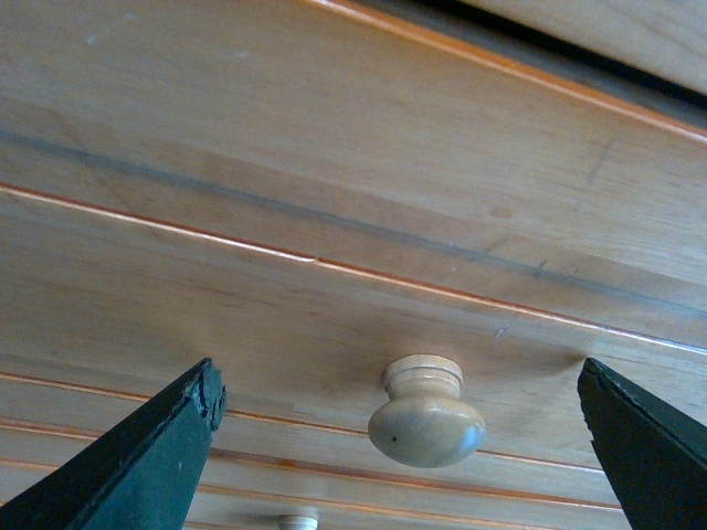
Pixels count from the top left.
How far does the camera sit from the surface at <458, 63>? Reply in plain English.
The depth is 5.3 cm.
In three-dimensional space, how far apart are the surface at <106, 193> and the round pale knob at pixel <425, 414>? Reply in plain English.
It's about 7.0 cm.
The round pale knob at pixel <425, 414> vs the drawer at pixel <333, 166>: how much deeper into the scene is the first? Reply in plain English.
Depth difference is 2.5 cm.
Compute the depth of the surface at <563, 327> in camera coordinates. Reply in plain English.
About 9.1 cm.
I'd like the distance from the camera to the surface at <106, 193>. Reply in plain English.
Looks like 6.8 cm.
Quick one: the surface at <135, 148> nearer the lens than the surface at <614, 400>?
yes
